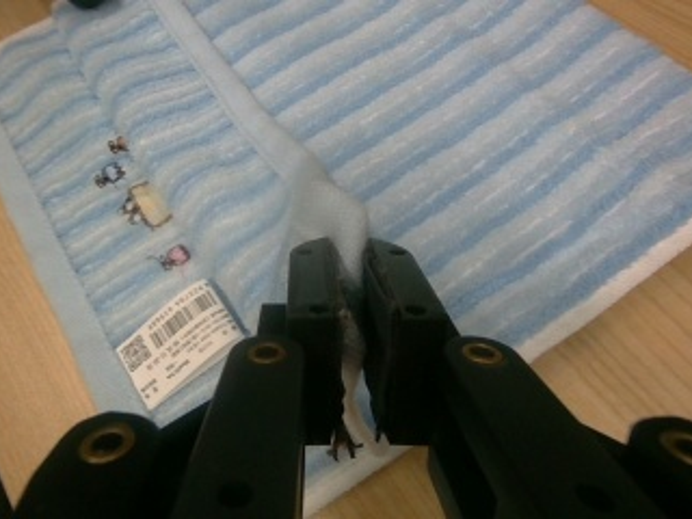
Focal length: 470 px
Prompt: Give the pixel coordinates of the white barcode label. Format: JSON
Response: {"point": [178, 325]}

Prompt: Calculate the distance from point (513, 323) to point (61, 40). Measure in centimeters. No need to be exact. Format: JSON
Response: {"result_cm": 25}

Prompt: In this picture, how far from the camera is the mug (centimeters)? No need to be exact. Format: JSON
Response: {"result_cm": null}

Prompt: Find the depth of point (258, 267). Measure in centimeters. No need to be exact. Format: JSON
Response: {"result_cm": 17}

